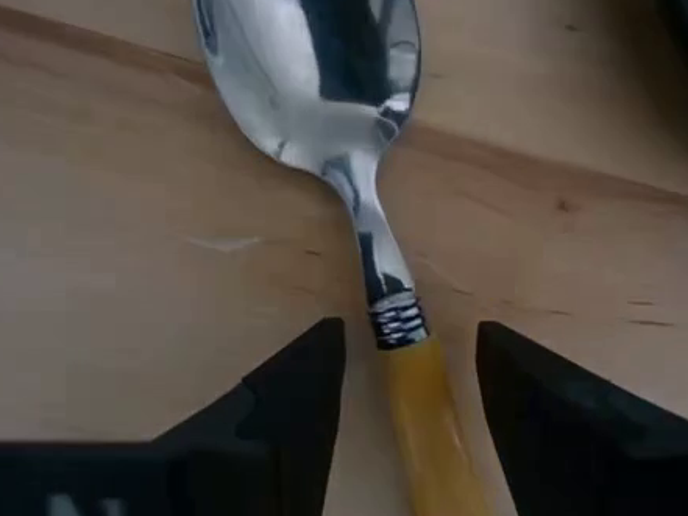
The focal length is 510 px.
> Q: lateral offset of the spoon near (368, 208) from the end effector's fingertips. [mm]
Close to 10 mm left.
